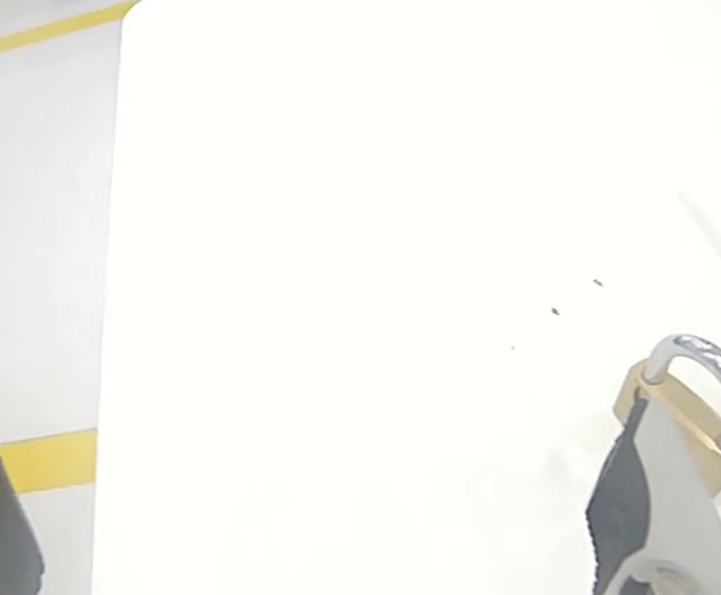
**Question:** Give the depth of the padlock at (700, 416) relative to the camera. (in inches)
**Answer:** About 8.8 in

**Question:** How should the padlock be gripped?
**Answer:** Firmly, by the sides of its body.

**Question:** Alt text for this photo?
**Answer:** A brass padlock beside a gripper finger over a bright white surface with a few small dark marks.

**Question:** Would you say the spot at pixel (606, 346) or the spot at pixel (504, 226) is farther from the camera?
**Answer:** The spot at pixel (504, 226)

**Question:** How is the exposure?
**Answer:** The photo is overexposed, with much of the white surface washed out.

